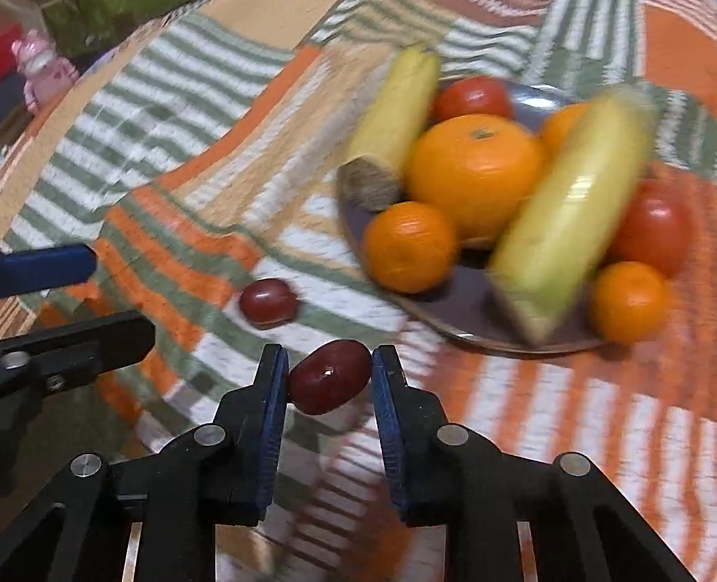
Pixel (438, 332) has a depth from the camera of 16.9cm.
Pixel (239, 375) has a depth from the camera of 16.3cm.
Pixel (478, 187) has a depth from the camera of 15.8cm.
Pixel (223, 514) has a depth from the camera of 6.5cm.
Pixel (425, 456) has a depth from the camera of 7.8cm.
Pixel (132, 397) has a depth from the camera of 15.2cm.
